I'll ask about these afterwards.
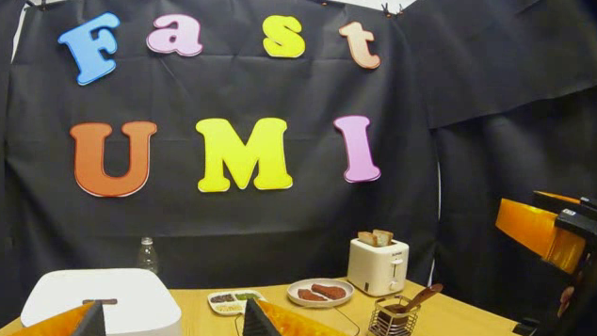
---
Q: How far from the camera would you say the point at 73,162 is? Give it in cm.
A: About 81.4 centimeters.
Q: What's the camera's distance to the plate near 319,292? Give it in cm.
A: About 82.3 centimeters.
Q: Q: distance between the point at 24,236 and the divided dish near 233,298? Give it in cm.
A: About 80.3 centimeters.
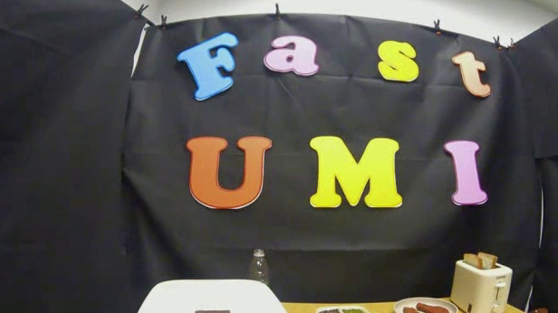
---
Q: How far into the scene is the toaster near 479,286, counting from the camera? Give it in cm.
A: About 56.7 centimeters.
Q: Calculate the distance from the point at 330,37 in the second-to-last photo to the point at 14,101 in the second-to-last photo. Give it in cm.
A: About 134.9 centimeters.
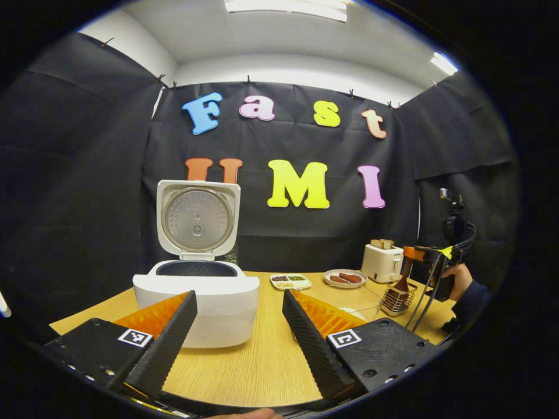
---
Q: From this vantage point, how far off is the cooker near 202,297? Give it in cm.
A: About 22.3 centimeters.
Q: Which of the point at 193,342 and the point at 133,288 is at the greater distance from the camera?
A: The point at 133,288.
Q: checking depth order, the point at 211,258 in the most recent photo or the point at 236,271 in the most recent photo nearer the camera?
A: The point at 236,271 in the most recent photo.
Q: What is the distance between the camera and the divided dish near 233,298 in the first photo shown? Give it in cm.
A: About 76.0 centimeters.
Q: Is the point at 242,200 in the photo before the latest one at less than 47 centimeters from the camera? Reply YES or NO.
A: NO.
